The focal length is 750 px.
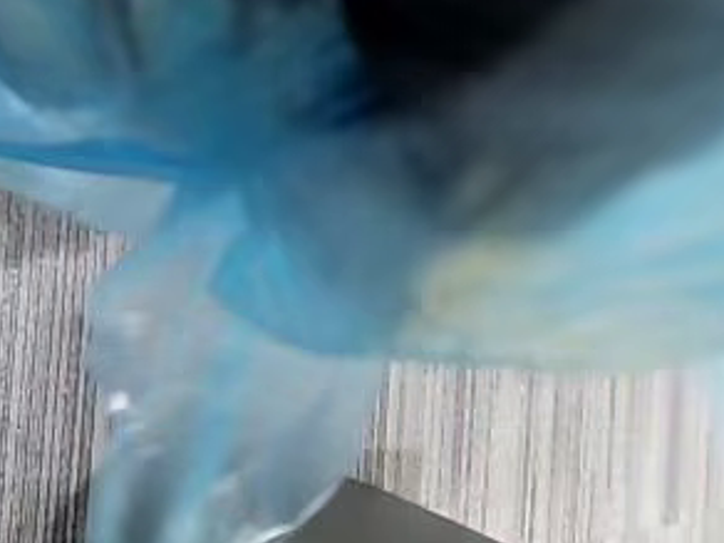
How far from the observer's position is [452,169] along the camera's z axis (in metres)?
0.108

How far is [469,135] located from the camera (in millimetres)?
106

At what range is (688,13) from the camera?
0.106 metres

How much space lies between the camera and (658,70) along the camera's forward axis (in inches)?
4.36

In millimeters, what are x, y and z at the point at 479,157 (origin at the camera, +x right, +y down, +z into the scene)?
(17, -16, 107)

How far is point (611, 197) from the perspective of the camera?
12.3 cm

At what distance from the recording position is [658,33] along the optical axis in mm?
103

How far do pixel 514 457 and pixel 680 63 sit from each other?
2.689ft

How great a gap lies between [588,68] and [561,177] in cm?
1.8

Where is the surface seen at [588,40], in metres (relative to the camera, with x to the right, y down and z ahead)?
(0.027, -0.028, 0.091)

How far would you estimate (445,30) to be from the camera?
77 millimetres

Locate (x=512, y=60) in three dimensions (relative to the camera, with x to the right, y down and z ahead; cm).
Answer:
(1.7, -2.4, 8.5)

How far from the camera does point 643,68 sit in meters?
0.109

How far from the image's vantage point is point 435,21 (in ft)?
0.251
